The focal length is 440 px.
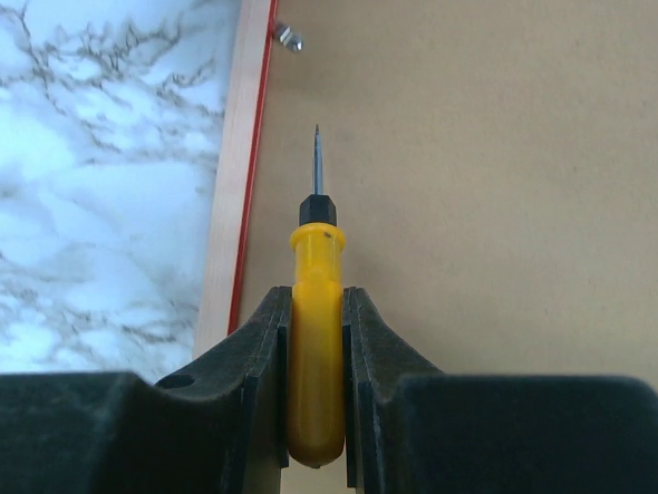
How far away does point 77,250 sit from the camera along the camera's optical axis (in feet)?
0.79

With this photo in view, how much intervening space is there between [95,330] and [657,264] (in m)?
0.28

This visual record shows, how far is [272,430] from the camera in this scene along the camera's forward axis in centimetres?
9.4

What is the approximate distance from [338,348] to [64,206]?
200 mm

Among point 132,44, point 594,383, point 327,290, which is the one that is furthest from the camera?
point 132,44

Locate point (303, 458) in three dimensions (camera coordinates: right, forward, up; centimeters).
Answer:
(-0.6, 10.0, -4.9)

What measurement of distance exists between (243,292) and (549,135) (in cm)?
16.6

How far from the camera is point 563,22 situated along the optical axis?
7.91 inches

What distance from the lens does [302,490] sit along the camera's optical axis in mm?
214

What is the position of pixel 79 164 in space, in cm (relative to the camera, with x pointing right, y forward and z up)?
(-13.7, 24.2, 4.5)

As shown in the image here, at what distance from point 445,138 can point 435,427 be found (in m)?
0.19

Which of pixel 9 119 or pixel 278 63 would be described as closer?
pixel 278 63

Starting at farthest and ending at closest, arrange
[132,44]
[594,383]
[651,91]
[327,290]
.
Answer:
1. [132,44]
2. [651,91]
3. [327,290]
4. [594,383]

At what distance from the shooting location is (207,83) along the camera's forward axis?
0.765 ft

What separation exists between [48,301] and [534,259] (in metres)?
0.25

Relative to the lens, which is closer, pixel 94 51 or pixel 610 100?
pixel 610 100

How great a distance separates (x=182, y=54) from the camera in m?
0.23

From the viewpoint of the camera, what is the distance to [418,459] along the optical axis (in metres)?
0.04

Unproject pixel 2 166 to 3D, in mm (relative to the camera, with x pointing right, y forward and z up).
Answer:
(-184, 248, 45)

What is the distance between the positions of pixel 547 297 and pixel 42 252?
0.864 feet

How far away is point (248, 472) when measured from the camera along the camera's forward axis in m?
0.07

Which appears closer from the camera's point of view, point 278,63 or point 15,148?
point 278,63

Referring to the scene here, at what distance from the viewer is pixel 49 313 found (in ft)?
0.79
